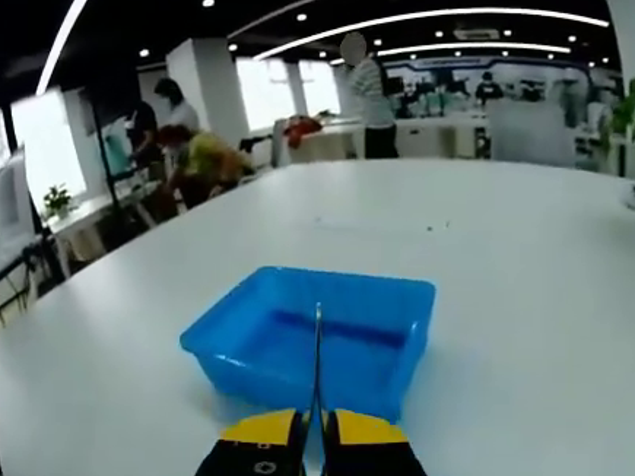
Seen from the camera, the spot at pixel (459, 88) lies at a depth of 458.0 centimeters.
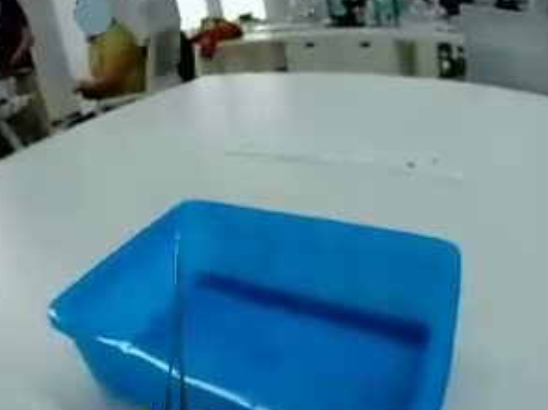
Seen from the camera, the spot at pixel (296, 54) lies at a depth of 260.1 centimeters.
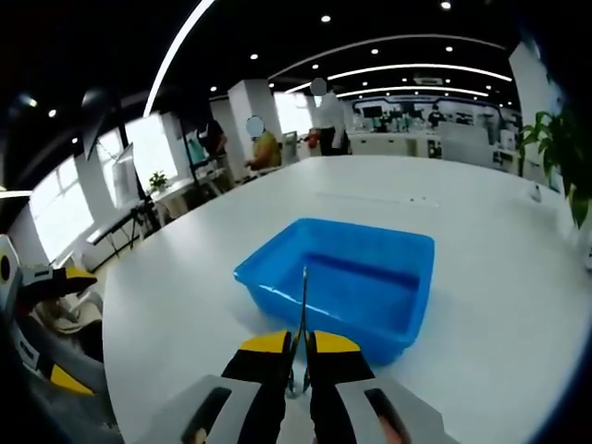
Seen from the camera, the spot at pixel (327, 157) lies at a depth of 96.8 centimeters.
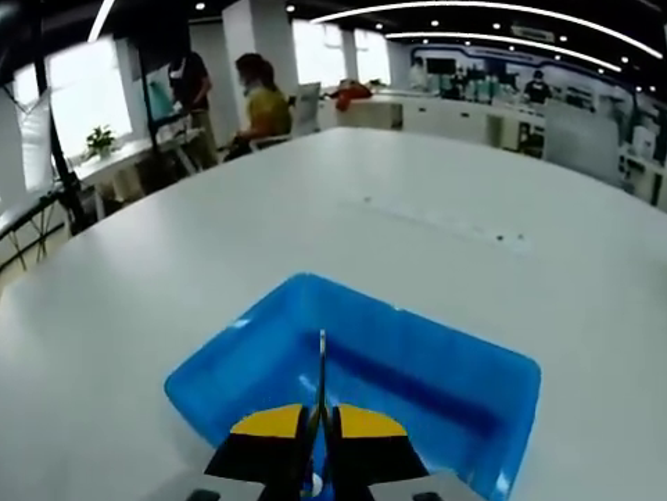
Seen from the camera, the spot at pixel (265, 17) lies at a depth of 294.8 centimeters.
